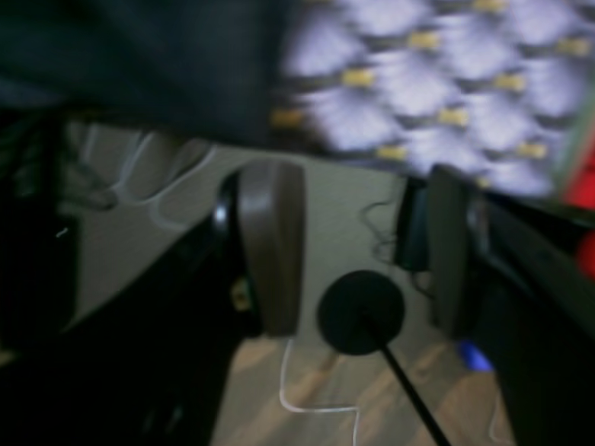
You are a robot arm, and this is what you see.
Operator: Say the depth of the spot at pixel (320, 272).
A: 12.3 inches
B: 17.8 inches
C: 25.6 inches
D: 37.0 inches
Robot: D: 37.0 inches
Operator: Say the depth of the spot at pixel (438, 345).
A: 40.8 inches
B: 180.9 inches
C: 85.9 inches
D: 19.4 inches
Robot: A: 40.8 inches
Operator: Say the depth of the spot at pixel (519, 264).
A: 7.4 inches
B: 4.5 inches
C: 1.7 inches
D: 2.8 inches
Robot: D: 2.8 inches
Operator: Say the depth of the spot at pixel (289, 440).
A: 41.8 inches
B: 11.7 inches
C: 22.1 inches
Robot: A: 41.8 inches
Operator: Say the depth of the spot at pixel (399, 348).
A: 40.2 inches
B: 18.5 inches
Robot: A: 40.2 inches
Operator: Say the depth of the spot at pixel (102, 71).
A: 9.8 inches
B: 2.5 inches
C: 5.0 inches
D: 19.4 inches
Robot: C: 5.0 inches
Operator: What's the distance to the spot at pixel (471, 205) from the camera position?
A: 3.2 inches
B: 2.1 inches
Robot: A: 3.2 inches
